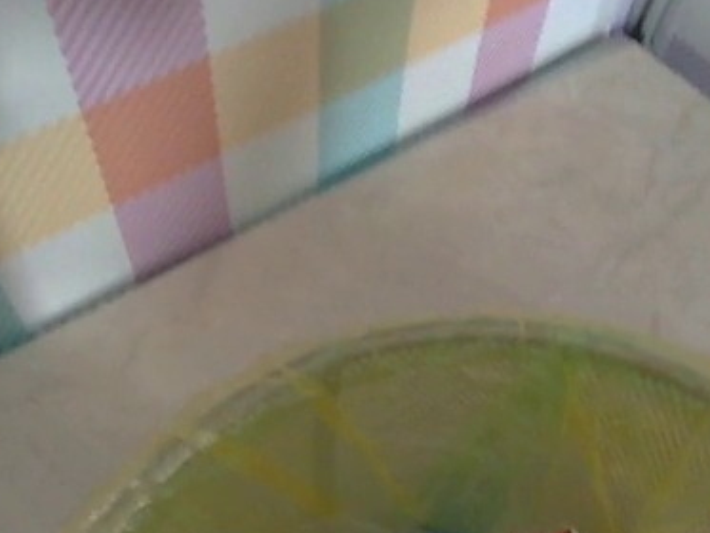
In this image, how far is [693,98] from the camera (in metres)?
0.742

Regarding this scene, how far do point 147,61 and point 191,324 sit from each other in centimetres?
19.5

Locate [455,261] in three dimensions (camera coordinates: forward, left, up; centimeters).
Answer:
(60.6, -8.1, 0.3)

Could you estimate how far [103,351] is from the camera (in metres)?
0.538

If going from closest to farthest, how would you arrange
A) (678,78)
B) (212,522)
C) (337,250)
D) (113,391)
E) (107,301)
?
(212,522) < (113,391) < (107,301) < (337,250) < (678,78)

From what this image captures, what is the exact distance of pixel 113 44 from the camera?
42.8 centimetres

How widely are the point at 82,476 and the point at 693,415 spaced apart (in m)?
0.388

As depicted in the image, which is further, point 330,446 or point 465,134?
point 465,134

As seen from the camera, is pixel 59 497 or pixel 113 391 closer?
pixel 59 497

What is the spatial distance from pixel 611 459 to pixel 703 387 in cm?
5.7

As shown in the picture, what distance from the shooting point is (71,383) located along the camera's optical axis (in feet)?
1.711

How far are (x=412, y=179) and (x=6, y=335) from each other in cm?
34.6

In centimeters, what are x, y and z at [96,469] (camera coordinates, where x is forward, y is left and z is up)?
(48.7, 17.1, -13.4)

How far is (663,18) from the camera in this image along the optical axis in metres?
0.803

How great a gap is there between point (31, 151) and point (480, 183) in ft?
1.212

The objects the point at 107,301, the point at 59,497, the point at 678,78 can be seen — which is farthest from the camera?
the point at 678,78

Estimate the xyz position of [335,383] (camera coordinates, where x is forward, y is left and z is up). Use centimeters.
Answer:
(23.9, 0.6, -3.8)

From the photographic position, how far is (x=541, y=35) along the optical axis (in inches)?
28.47

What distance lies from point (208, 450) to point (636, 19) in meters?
0.760

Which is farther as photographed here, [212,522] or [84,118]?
[84,118]

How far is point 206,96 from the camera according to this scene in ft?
1.646

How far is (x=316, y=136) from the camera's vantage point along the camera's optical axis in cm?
60.8

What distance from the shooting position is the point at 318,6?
1.679 feet
